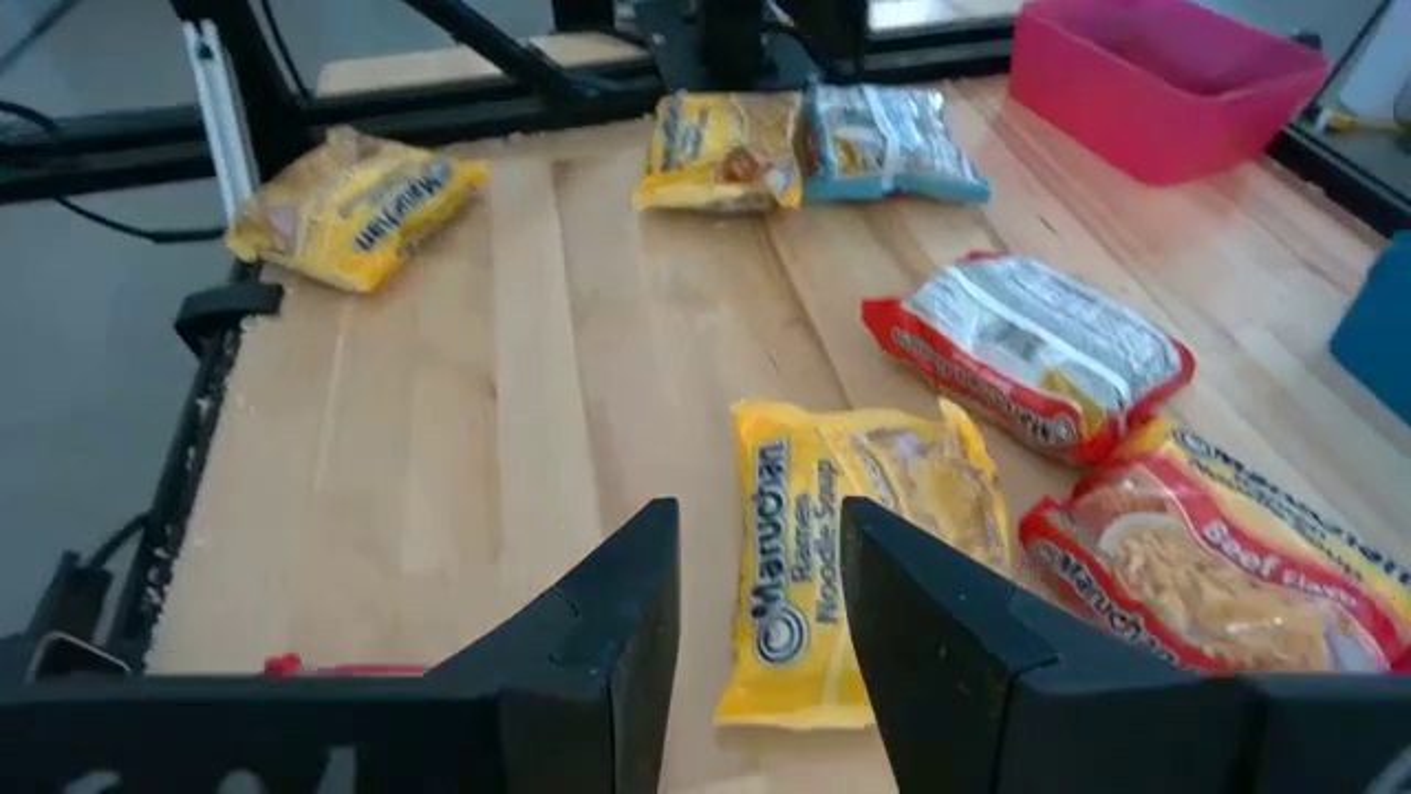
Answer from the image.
Is the width of the yellow packet at (722, 164) greater than 13 cm? Return a boolean. -> false
In camera-relative terms, what left/right, up/down and forward/back movement carries the yellow packet at (722, 164) to the position of the pale blue packet at (878, 144)? Use cm. -> right: 10.6 cm / up: 1.8 cm / forward: 1.3 cm
